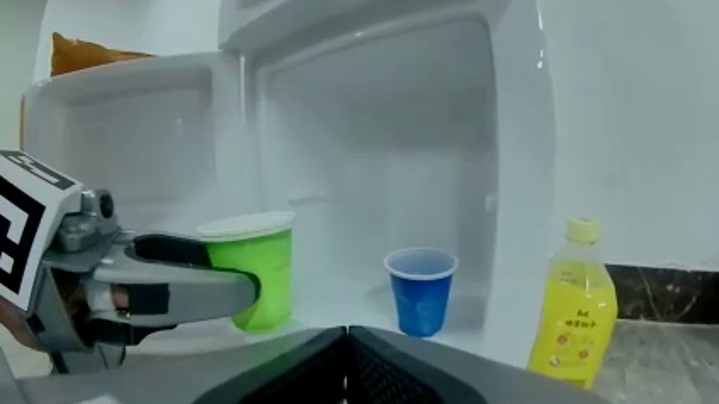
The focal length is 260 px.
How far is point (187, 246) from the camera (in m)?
0.198
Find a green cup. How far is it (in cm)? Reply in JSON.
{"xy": [257, 245], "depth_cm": 16.7}
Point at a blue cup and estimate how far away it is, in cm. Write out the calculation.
Location: (427, 306)
Edges: (393, 292), (449, 292)
Apparent span = 449 − 393 = 56 px
Real span ≈ 5.7 cm
Depth = focal length × real span ÷ apparent span = 260 × 5.7 ÷ 56 = 26.5 cm
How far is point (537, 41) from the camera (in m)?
0.135
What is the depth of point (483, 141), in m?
0.299
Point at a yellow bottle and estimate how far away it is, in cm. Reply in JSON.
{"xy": [582, 303], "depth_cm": 18.0}
